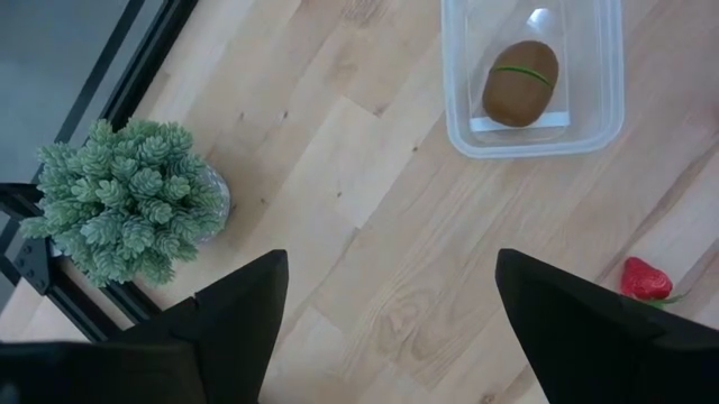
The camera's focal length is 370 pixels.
- If the toy kiwi were shoved straight away from the green spiky plant, which way would it slide in the camera's view, right or left?
(A) right
(B) left
- A
- Between the claim that the toy kiwi is further left than the green spiky plant and the claim that the green spiky plant is further left than the toy kiwi, which is mistaken, the first claim or the second claim?
(A) the first claim
(B) the second claim
- A
